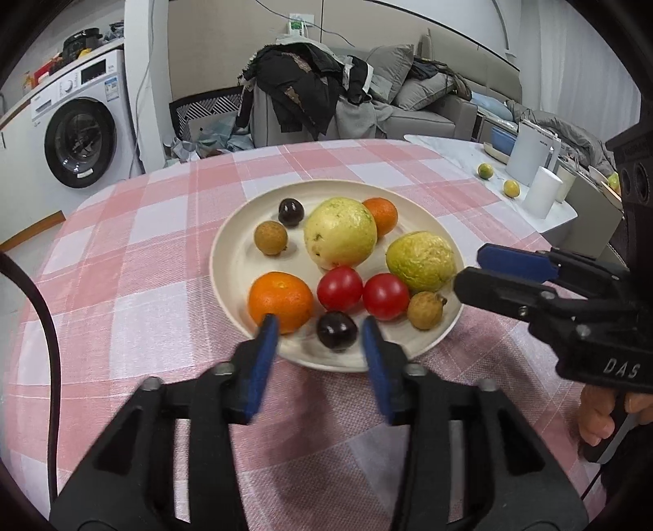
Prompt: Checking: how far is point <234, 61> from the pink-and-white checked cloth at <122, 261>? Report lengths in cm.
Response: about 164.4 cm

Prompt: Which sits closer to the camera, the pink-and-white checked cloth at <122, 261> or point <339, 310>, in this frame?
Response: point <339, 310>

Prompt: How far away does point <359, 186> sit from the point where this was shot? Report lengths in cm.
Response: about 25.3 cm

